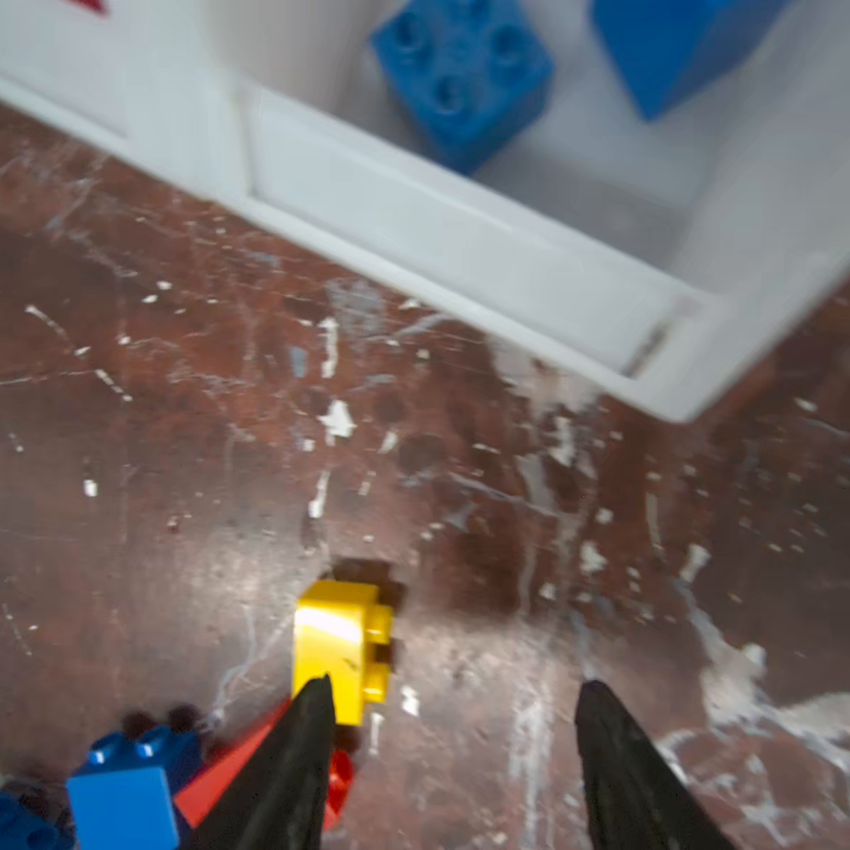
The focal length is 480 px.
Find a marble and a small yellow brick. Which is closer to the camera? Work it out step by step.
Marble: pixel (81, 441), depth ≈ 15.0 cm
Small yellow brick: pixel (337, 639), depth ≈ 12.9 cm
Compare the depths: 12.9 < 15.0
Closer to the camera: small yellow brick
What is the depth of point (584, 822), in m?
0.141
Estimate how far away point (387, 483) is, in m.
0.141
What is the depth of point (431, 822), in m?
0.146
